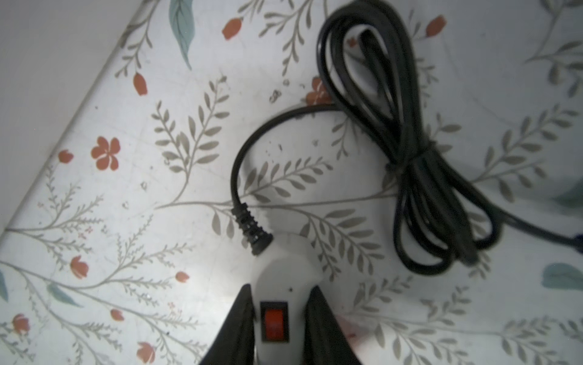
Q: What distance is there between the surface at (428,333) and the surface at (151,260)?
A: roughly 13.6 cm
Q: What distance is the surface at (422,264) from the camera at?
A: Somewhere near 8.8 cm.
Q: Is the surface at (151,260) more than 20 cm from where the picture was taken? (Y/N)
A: N
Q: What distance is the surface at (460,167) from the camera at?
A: Estimated at 8.4 cm.
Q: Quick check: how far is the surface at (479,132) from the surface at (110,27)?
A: About 15.9 cm.
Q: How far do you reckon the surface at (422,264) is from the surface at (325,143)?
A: About 6.4 cm apart.
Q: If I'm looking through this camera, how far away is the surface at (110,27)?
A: Depth: 8.7 cm.
